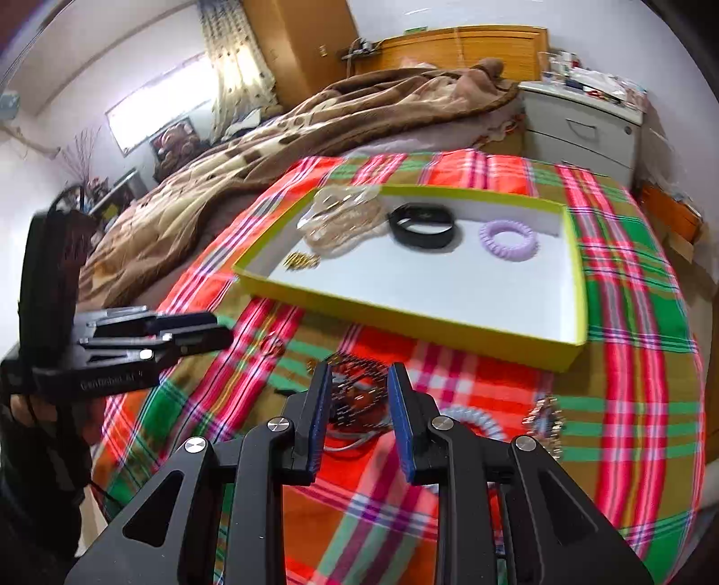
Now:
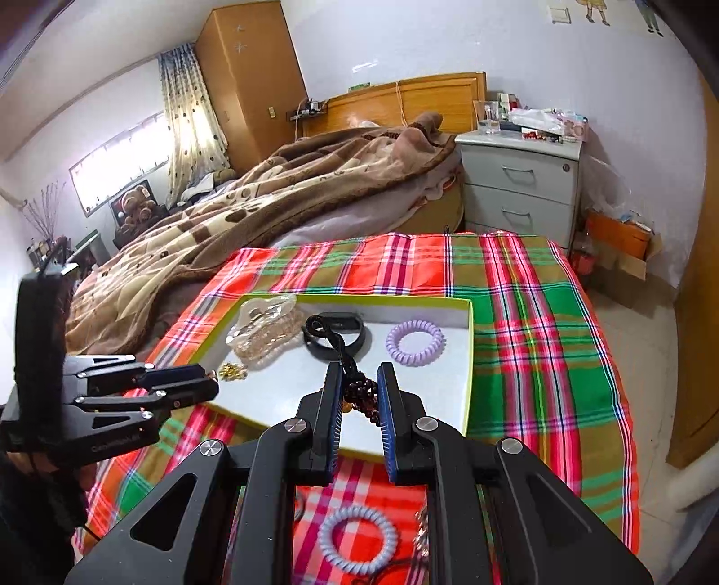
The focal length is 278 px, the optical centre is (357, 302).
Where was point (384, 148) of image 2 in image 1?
[445, 87]
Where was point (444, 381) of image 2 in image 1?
[542, 278]
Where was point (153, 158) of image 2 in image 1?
[194, 99]
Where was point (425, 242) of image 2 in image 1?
[504, 160]
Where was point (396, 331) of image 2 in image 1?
[488, 228]
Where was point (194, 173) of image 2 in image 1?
[239, 110]
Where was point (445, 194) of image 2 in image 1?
[507, 137]
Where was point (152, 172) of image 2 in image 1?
[193, 110]
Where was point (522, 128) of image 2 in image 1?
[585, 87]
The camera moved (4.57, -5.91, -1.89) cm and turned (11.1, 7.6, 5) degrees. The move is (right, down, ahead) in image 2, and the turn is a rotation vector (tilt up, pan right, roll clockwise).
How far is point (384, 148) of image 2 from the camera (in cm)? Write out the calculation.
Match in image 1: (445, 87)
Lens distortion: too large to triangulate
Depth by eye ≈ 97.2 cm
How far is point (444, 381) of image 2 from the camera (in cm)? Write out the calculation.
Match in image 1: (542, 278)
Lens distortion: too large to triangulate
Depth by eye ≈ 21.9 cm
